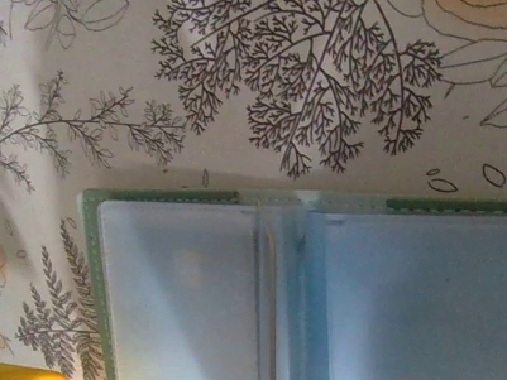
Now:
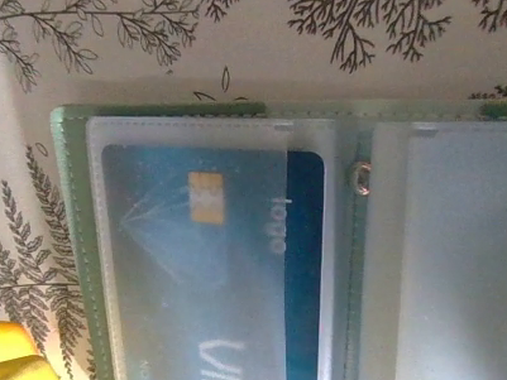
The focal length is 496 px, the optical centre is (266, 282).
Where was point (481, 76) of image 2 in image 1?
[388, 187]
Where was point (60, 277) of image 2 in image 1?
[83, 325]
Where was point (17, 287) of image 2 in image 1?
[51, 331]
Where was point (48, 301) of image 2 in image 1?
[74, 344]
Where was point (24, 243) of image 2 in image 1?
[57, 296]
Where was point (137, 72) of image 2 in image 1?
[141, 169]
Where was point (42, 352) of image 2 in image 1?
out of view
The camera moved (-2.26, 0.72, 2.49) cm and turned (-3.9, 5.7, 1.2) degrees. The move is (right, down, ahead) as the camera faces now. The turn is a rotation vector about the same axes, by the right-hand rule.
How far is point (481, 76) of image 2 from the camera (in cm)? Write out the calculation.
Match in image 1: (388, 187)
Lens distortion: small
With the camera's turn undone = (388, 187) rotated by (3.9, -5.7, -1.2) degrees = (336, 152)
Disparity in x = 336 - 481 = -145 px
Pixels from centre = 336 - 266 = 70 px
Depth = (focal length * move right - pixels from centre * move ahead) / disparity = (496 * (-2.26) - 70 * 2.49) / (-145) = (-1120.96 - 174.3) / (-145) = -1295.26 / (-145) = 8.9 cm
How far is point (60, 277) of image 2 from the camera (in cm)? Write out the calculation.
Match in image 1: (83, 325)
Lens distortion: small
With the camera's turn undone = (83, 325) rotated by (3.9, -5.7, -1.2) degrees = (26, 297)
Disparity in x = 26 - 60 = -34 px
Pixels from centre = 26 - 266 = -240 px
Depth = (focal length * move right - pixels from centre * move ahead) / disparity = (496 * (-2.26) - (-240) * 2.49) / (-34) = (-1120.96 - (-597.6)) / (-34) = -523.36 / (-34) = 15.4 cm
